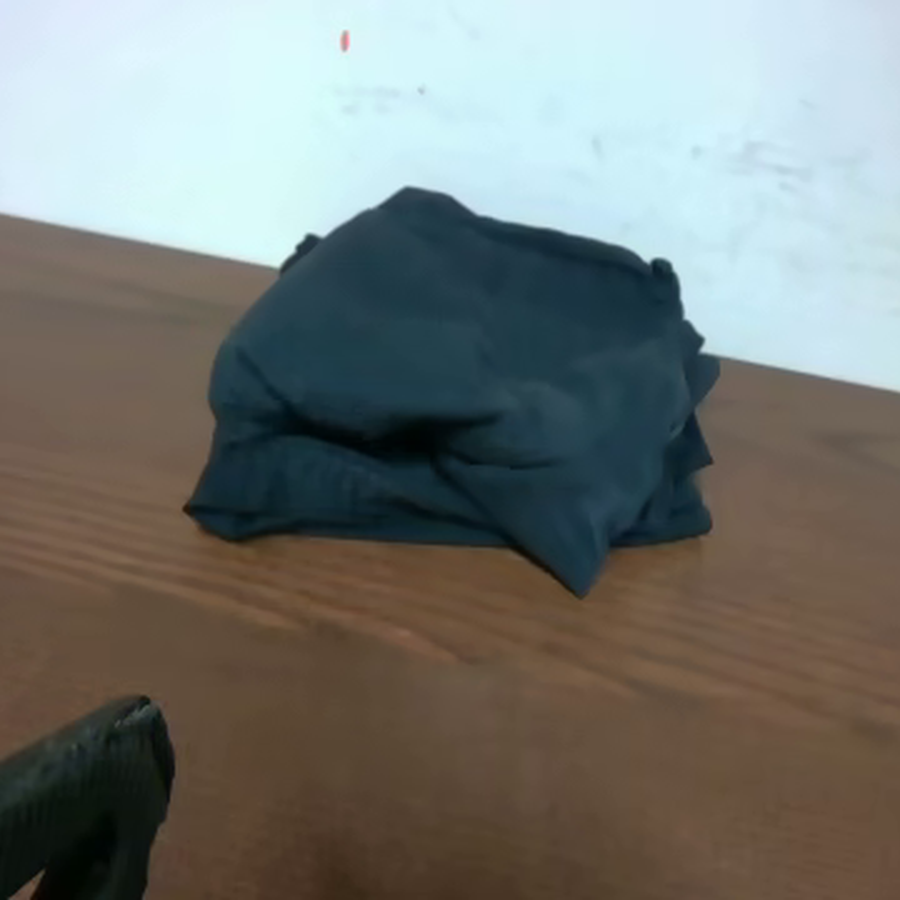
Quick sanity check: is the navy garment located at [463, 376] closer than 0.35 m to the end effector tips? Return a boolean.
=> true
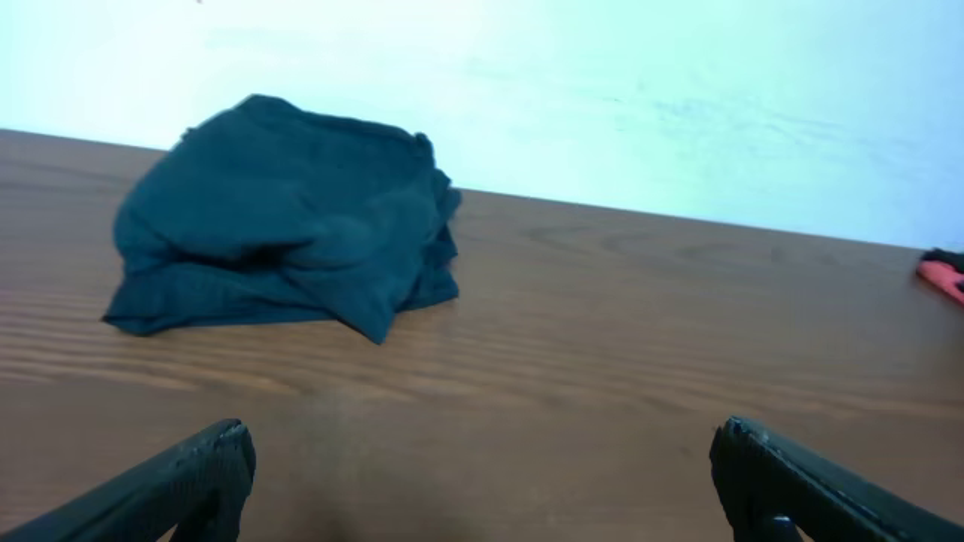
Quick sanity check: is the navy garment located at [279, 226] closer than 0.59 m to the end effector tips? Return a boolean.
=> true
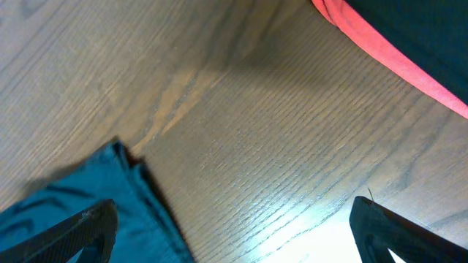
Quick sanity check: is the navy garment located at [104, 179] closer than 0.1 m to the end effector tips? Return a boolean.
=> false
